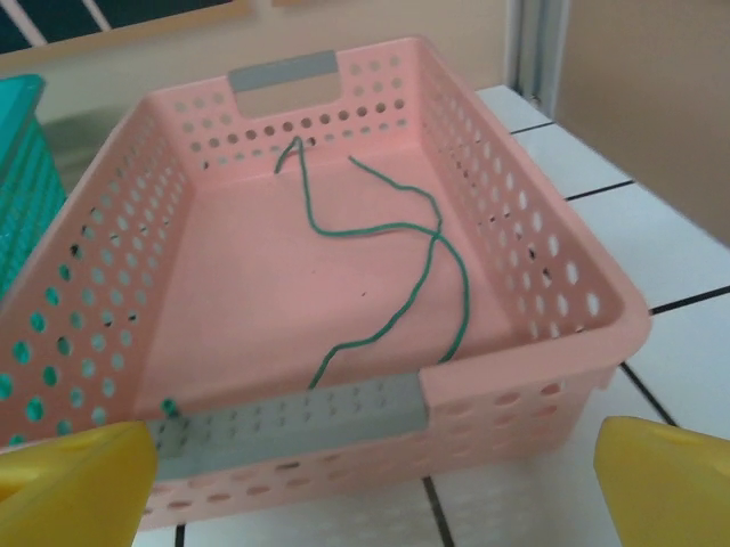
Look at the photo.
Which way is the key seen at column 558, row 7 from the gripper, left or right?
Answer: I don't see the key anywhere in the frame.
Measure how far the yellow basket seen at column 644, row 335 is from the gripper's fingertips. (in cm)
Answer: I can't answer that: there isn't a yellow basket in the photo.
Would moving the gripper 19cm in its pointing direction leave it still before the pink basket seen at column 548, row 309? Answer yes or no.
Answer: no
